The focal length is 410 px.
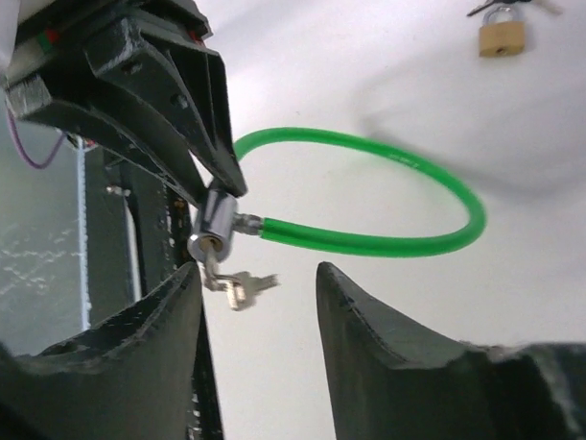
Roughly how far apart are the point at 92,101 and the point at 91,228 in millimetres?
367

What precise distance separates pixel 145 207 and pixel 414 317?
1.050 feet

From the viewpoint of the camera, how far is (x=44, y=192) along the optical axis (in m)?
0.54

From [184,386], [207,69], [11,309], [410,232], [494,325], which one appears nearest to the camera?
[184,386]

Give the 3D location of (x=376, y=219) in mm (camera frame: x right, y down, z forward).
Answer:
(76, 0, 389)

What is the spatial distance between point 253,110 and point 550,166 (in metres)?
0.30

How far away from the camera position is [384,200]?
1.290 feet

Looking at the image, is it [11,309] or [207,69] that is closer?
[207,69]

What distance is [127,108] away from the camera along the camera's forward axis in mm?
187

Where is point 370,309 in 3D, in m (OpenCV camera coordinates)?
(0.018, 0.021, 0.100)

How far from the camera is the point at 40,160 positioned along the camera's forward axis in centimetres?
57.1

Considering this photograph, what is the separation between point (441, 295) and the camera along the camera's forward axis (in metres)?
0.35

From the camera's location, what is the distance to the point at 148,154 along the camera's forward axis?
0.655 ft

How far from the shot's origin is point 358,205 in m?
0.40

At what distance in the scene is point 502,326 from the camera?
1.075 ft

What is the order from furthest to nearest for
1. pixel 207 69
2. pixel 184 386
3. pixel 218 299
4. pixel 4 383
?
pixel 218 299
pixel 207 69
pixel 184 386
pixel 4 383

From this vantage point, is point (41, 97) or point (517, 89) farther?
point (517, 89)

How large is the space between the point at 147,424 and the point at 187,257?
1.248 ft

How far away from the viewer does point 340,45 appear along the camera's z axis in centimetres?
47.6

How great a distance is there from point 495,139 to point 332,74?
0.18 metres

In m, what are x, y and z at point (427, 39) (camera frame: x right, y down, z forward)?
(0.139, -0.188, 0.442)

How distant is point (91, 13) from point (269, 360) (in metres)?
0.31

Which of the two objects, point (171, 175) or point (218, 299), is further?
point (218, 299)
